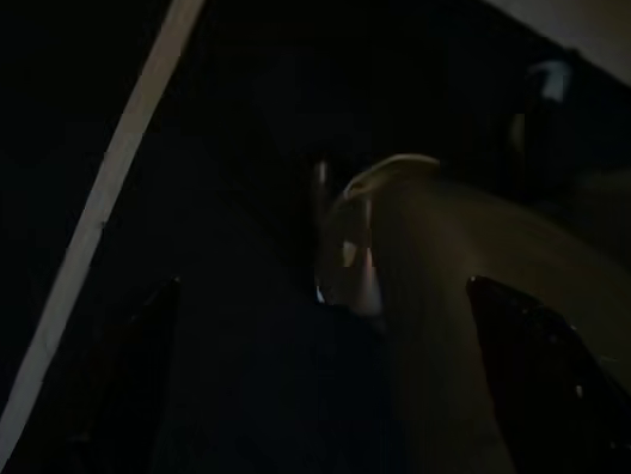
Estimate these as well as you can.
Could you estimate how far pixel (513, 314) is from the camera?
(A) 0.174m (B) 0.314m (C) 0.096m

C

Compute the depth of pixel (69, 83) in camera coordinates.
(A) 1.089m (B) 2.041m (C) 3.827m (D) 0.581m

D

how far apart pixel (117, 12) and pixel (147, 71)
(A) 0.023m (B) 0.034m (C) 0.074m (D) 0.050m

C

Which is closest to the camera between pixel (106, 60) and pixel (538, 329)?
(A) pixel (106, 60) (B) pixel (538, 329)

B

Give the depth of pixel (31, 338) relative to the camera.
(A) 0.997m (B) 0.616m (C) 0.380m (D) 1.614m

B

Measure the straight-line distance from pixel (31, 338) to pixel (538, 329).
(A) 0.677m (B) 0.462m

A

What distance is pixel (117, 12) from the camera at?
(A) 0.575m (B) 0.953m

A

